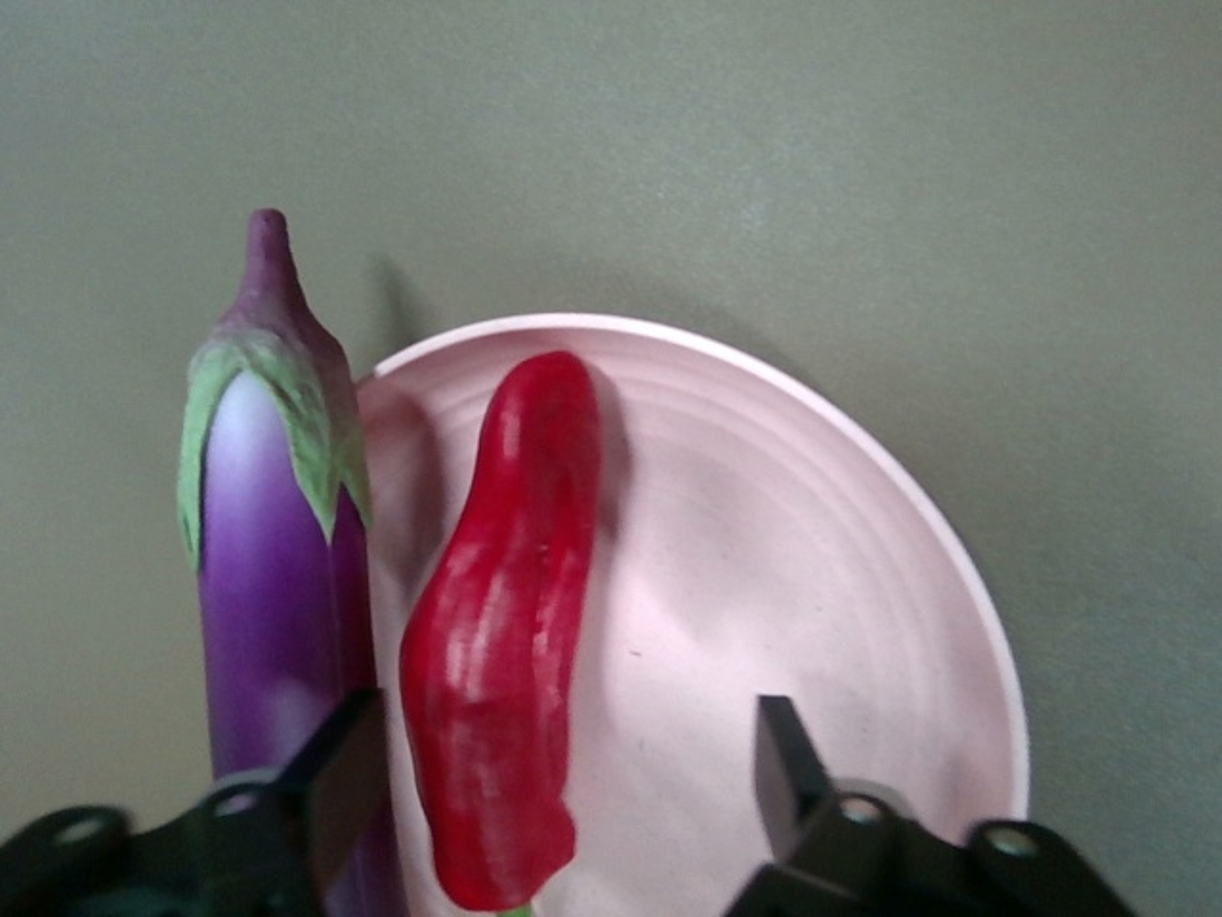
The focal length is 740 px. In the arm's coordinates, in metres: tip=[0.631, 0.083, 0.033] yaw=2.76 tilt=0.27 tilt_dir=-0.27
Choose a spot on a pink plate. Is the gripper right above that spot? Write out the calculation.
Pink plate: pixel (774, 562)
Going straight down, the gripper lands at: (611, 687)
Offset right in the image ≈ 0.042 m
Offset up in the image ≈ 0.036 m
Image right, in the arm's axes = (cos(yaw), sin(yaw)) = (cos(2.76), sin(2.76)) = (-0.928, 0.372)
Image up, in the arm's axes = (-sin(yaw), cos(yaw)) = (-0.372, -0.928)
Move = offset right * image right + offset up * image up = 0.042 * (-0.928, 0.372) + 0.036 * (-0.372, -0.928) = (-0.052, -0.018) m
Target = tip + move = (0.631, 0.083) + (-0.052, -0.018) = (0.579, 0.065) m
Distance to move = sqrt((-0.052)^2 + (-0.018)^2) = 0.055 m
Lined up (within 0.02 m)? 0.055 >= 0.02, so no
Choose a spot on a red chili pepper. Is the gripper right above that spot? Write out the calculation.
Red chili pepper: pixel (489, 639)
Going straight down, the gripper lands at: (611, 687)
Offset right in the image ≈ -0.014 m
Offset up in the image ≈ 0.027 m
Image right, in the arm's axes = (cos(yaw), sin(yaw)) = (cos(2.76), sin(2.76)) = (-0.928, 0.372)
Image up, in the arm's axes = (-sin(yaw), cos(yaw)) = (-0.372, -0.928)
Move = offset right * image right + offset up * image up = -0.014 * (-0.928, 0.372) + 0.027 * (-0.372, -0.928) = (0.003, -0.030) m
Target = tip + move = (0.631, 0.083) + (0.003, -0.030) = (0.634, 0.053) m
Distance to move = sqrt(0.003^2 + (-0.030)^2) = 0.030 m
Lined up (within 0.02 m)? 0.030 >= 0.02, so no
